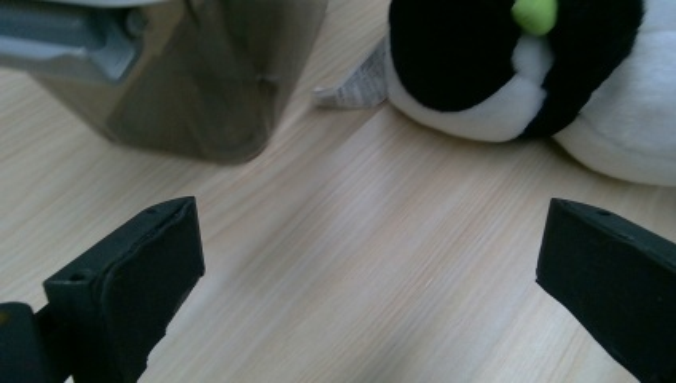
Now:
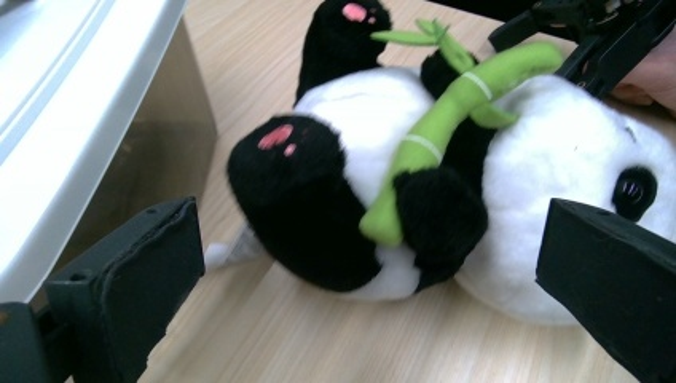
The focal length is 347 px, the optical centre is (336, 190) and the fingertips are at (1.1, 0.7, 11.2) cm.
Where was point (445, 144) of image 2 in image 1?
out of view
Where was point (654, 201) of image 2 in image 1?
out of view
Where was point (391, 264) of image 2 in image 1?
[525, 71]
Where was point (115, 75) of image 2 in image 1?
out of view
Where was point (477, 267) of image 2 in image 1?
[605, 101]
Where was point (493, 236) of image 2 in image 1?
[634, 62]
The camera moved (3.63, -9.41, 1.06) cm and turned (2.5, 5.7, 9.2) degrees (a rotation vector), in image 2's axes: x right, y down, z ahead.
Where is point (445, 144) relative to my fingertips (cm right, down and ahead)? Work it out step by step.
In image 1: out of view, so can't triangulate
Depth by eye ≈ 15.9 cm
Right of the camera = (x - centre x) · depth / focal length = (445 - 336) · 15.9 / 347 = 5.0 cm
Down from the camera = (y - centre y) · depth / focal length = (144 - 190) · 15.9 / 347 = -2.1 cm
From the fingertips = (right, down, depth) - fingertips = (5.0, -2.1, 15.9) - (1.1, 0.7, 11.2) = (3.9, -2.8, 4.7) cm
Between the fingers? no
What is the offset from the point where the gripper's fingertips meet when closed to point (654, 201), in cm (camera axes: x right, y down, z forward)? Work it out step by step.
In image 1: out of view, so can't triangulate
Depth by eye ≈ 15.7 cm
Right of the camera ≈ 14.6 cm
Down from the camera ≈ 0.5 cm
From the fingertips = (right, down, depth) - fingertips = (14.6, 0.5, 15.7) - (1.1, 0.7, 11.2) = (13.5, -0.2, 4.5) cm
Between the fingers? no
